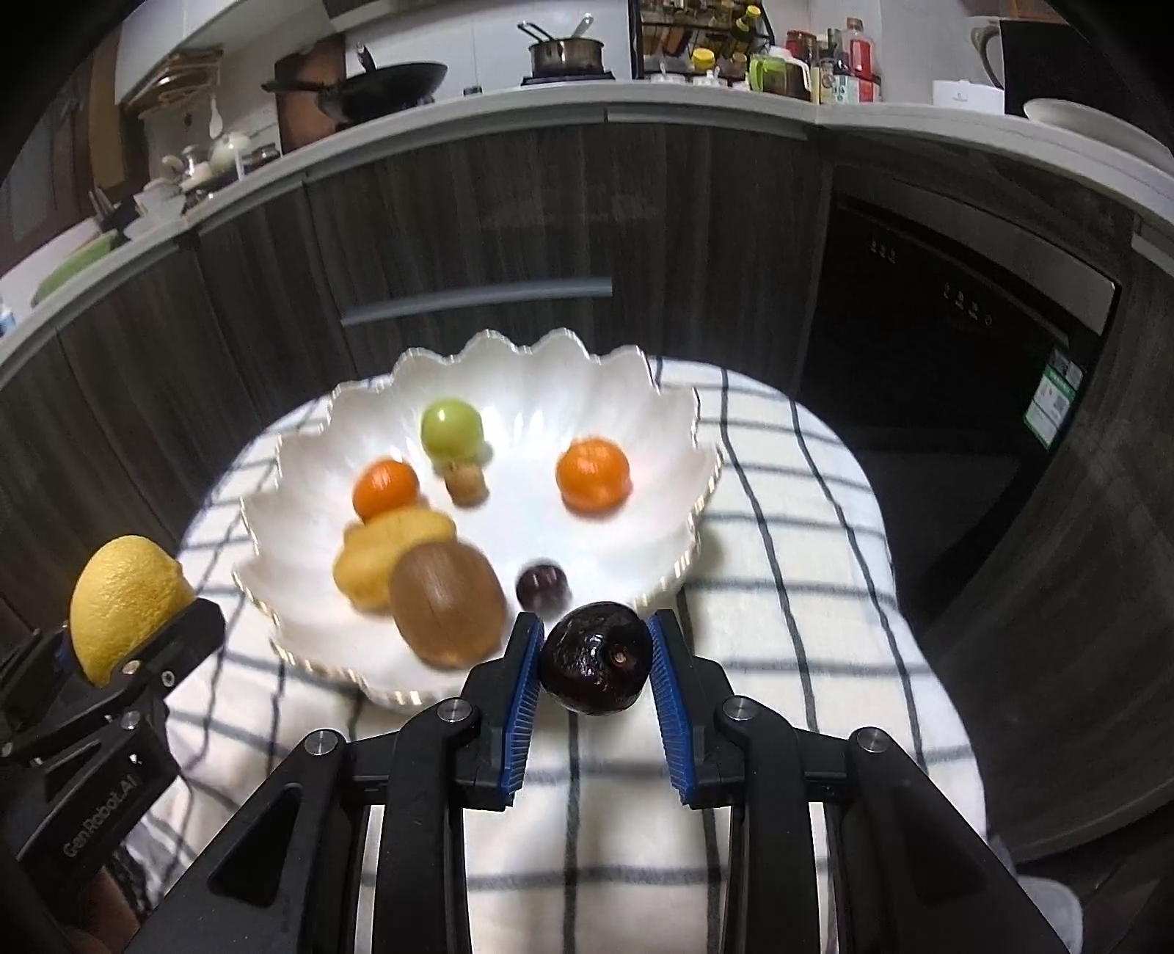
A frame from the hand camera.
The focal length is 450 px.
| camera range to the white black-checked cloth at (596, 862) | 15.0 centimeters |
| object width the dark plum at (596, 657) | 2.7 centimeters |
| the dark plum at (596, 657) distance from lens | 10.5 centimeters |
